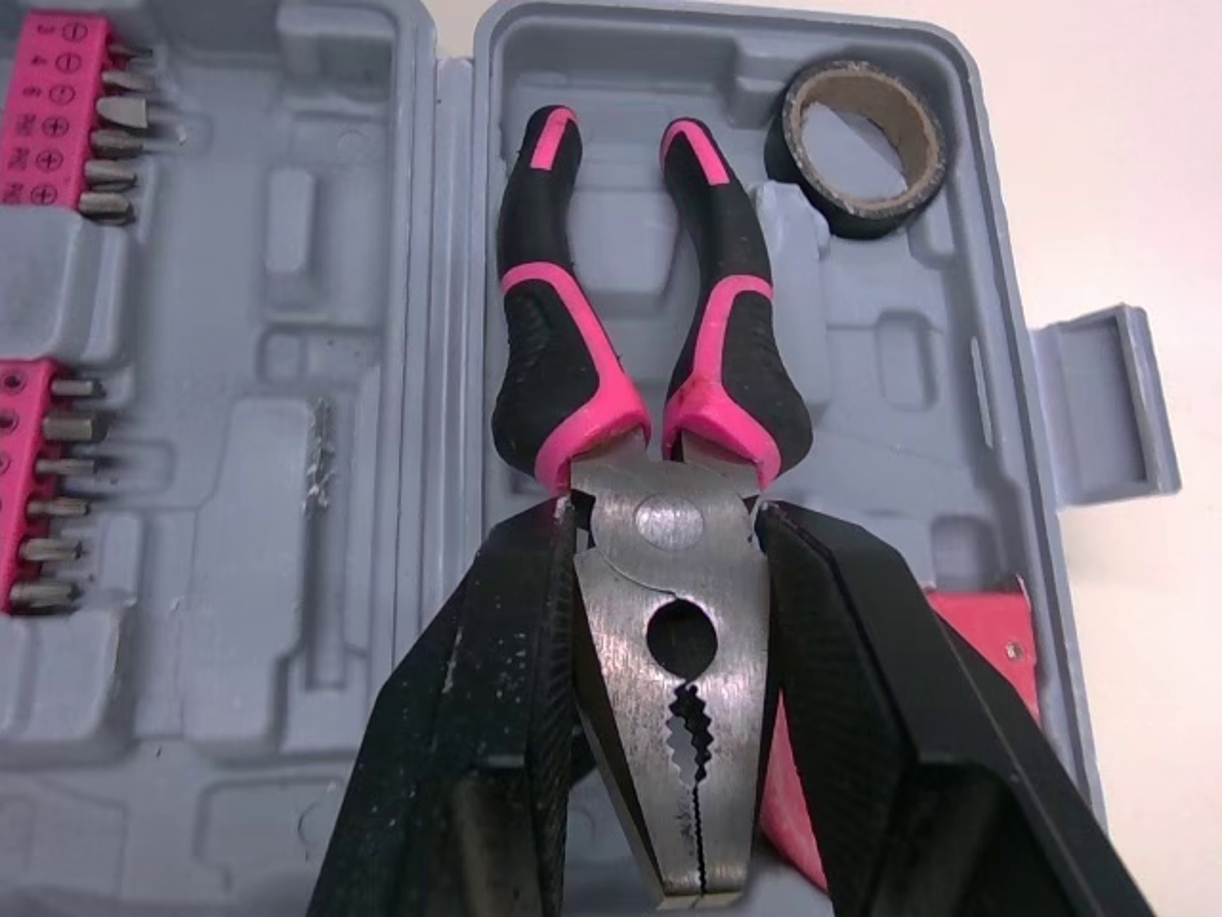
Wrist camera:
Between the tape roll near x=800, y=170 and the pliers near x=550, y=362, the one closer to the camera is the pliers.
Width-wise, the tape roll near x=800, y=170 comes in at 4.2 cm.
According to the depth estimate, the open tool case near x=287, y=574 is 13.4 cm from the camera.
